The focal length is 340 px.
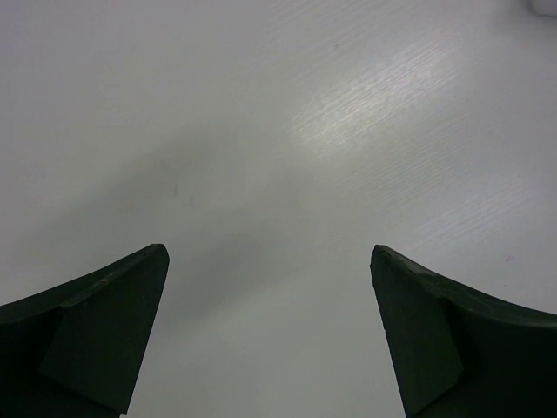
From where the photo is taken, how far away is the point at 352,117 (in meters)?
0.29

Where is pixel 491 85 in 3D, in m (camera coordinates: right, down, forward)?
(0.179, -0.109, 0.287)

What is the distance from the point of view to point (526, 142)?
0.30m

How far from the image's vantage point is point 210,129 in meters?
0.28

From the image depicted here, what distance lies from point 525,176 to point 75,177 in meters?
0.40

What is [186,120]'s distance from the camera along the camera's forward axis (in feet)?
0.93

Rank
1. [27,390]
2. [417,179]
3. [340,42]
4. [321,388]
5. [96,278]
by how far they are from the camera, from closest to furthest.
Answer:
[27,390]
[96,278]
[340,42]
[417,179]
[321,388]

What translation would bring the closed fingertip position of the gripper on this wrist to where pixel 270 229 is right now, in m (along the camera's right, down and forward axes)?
(-0.004, -0.002, 0.154)

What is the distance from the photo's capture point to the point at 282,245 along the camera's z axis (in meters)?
0.31

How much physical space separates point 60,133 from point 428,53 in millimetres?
314

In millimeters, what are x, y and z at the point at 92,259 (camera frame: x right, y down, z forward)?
(-169, 41, 302)

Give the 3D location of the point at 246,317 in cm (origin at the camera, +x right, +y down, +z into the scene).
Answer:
(-3.2, 9.7, 31.9)

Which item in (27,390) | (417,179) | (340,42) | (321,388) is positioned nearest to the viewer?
(27,390)

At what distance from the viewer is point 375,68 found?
28.1 cm

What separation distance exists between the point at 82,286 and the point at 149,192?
20.9 cm

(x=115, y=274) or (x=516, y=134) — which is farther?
(x=516, y=134)

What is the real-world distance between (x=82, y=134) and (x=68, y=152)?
0.02m

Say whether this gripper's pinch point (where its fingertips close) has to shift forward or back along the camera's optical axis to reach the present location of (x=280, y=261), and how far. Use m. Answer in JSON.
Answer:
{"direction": "forward", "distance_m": 0.160}

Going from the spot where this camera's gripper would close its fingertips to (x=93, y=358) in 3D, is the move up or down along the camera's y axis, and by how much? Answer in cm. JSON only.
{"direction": "down", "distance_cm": 2.3}

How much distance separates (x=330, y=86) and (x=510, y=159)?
0.571 feet

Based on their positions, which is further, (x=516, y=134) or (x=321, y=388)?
(x=321, y=388)

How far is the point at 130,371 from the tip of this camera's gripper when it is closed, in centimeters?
6.8

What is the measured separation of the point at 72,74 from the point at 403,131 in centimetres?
27.8

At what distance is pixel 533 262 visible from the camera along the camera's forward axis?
0.32 meters

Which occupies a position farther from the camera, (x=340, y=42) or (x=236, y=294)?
(x=236, y=294)

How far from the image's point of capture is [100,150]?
28.5 centimetres

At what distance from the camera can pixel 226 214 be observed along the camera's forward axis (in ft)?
0.98
